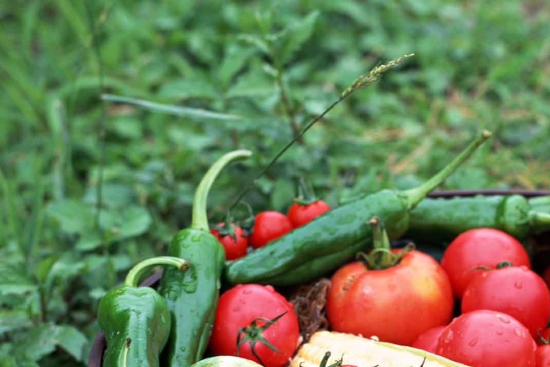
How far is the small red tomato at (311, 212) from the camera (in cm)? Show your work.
Edge pixels: (290, 222), (326, 202)
True size ≈ 12.3 cm
Apparent size = √((326 − 290)² + (222 − 202)²) = 41 px
Focal length ≈ 720 px
Distance = focal length × true size / apparent size = 720 × 12.3 / 41 = 216.0 cm
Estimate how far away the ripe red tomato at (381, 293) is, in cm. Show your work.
Edge pixels: (326, 297), (453, 297)
True size ≈ 33.9 cm
Apparent size = 453 − 326 = 127 px
Distance = focal length × true size / apparent size = 720 × 33.9 / 127 = 192.2 cm
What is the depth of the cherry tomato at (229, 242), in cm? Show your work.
Edge pixels: (221, 222), (241, 257)
True size ≈ 11.6 cm
Apparent size = √((241 − 221)² + (257 − 222)²) = 40 px
Distance = focal length × true size / apparent size = 720 × 11.6 / 40 = 208.8 cm
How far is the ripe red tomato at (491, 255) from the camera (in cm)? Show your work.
Edge pixels: (446, 272), (519, 241)
True size ≈ 22.5 cm
Apparent size = √((519 − 446)² + (272 − 241)²) = 79 px
Distance = focal length × true size / apparent size = 720 × 22.5 / 79 = 205.1 cm
